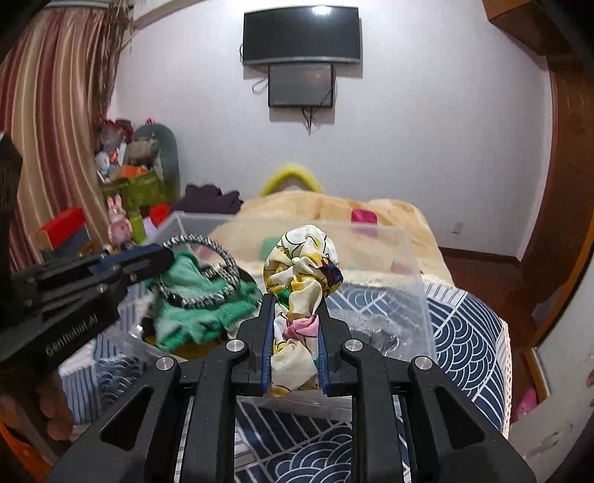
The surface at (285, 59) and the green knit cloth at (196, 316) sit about 148.0cm from each other.
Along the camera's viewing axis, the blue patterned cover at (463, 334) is 15.7cm out.
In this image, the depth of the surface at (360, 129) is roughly 124.8cm.
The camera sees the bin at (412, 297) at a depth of 15.0cm.
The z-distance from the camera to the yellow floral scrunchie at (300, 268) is 11.8cm.
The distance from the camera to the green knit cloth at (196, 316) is 12.6cm.
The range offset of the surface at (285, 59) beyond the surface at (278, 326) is 93.6cm.
